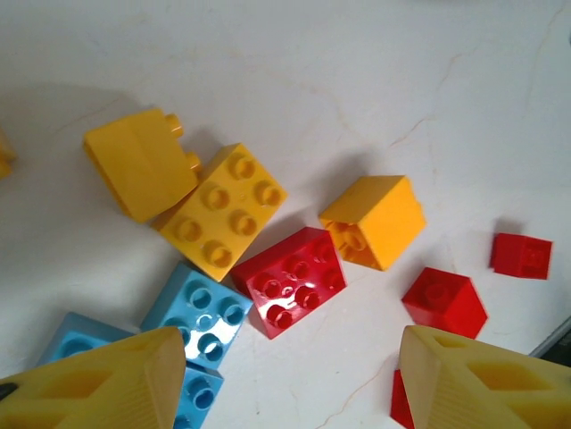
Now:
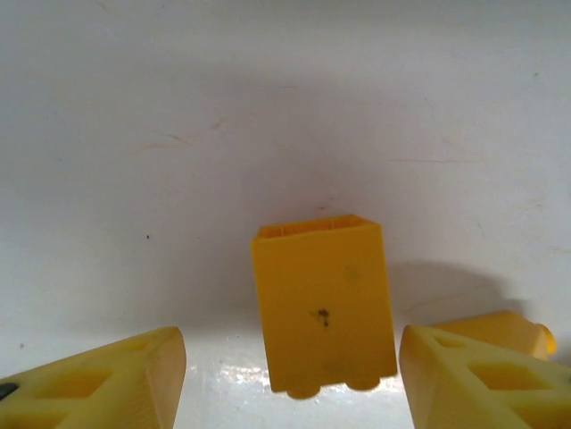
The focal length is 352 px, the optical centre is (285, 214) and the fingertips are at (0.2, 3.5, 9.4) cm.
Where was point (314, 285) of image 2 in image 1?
out of view
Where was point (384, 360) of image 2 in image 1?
out of view
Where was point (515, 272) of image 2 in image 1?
[143, 80]
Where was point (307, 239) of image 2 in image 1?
out of view
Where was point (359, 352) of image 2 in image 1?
out of view
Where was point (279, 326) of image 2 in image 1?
out of view
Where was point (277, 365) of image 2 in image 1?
out of view
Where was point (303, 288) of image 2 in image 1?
out of view
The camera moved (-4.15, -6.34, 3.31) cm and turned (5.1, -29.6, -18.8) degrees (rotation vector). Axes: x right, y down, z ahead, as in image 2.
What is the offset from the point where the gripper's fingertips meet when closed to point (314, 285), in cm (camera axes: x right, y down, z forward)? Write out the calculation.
In image 1: out of view, so can't triangulate
Estimated depth ≈ 8.4 cm
Right of the camera = (x - centre x) × depth / focal length = (314 - 285) × 8.4 / 352 = 0.7 cm
Down from the camera = (y - centre y) × depth / focal length = (285 - 214) × 8.4 / 352 = 1.7 cm
Offset = (right, down, depth) - fingertips = (0.7, 1.7, 8.4) - (0.2, 3.5, 9.4) = (0.5, -1.8, -1.0) cm
Between the fingers? no
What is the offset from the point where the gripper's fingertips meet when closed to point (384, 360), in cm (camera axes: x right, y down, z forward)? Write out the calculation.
In image 1: out of view, so can't triangulate
Estimated depth ≈ 8.6 cm
Right of the camera = (x - centre x) × depth / focal length = (384 - 285) × 8.6 / 352 = 2.4 cm
Down from the camera = (y - centre y) × depth / focal length = (360 - 214) × 8.6 / 352 = 3.6 cm
Offset = (right, down, depth) - fingertips = (2.4, 3.6, 8.6) - (0.2, 3.5, 9.4) = (2.2, 0.1, -0.8) cm
Between the fingers? maybe
